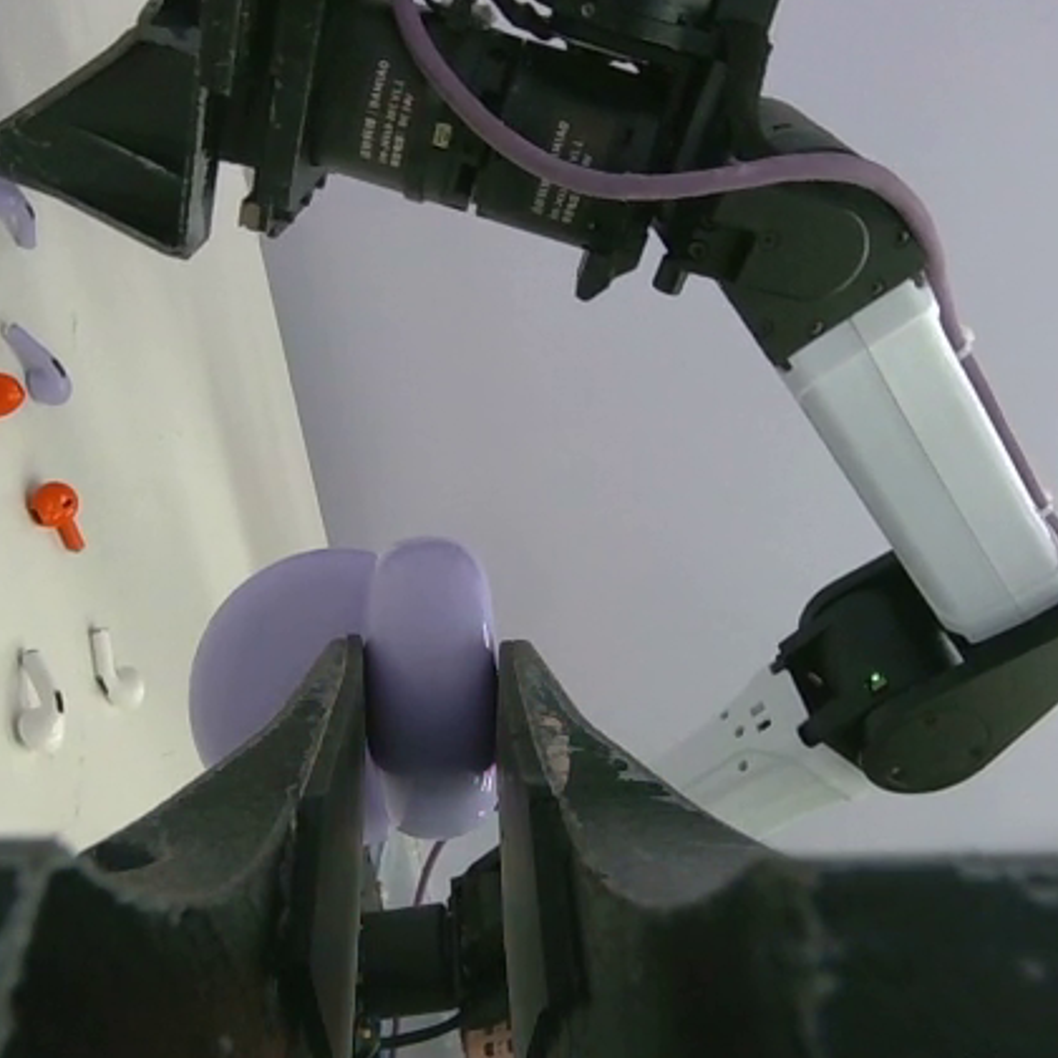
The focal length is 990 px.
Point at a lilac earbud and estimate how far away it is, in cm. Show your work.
Location: (46, 376)
Edges: (23, 328), (58, 403)
Size in the image = √((58 - 23)² + (403 - 328)²) = 83 px
Physical size ≈ 2.8 cm
Depth = focal length · physical size / size in the image = 990 · 2.8 / 83 = 33.4 cm
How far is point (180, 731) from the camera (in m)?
0.429
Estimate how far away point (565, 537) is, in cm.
84.5
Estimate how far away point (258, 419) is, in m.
0.648
